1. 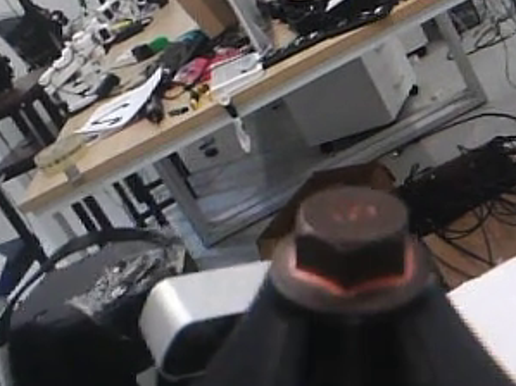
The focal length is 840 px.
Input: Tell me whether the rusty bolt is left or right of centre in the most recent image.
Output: right
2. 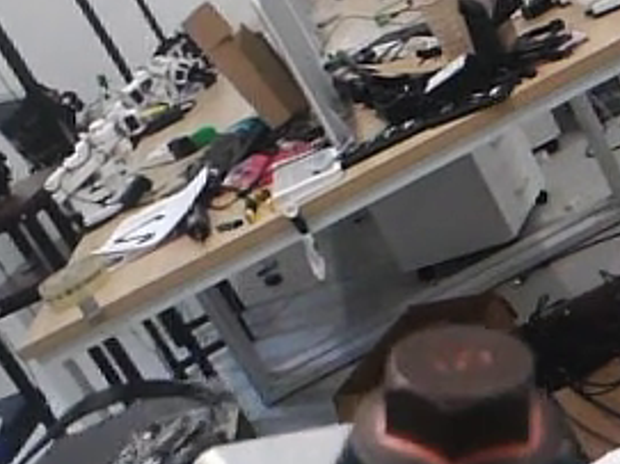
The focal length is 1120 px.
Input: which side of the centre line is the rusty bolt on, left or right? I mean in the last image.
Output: right
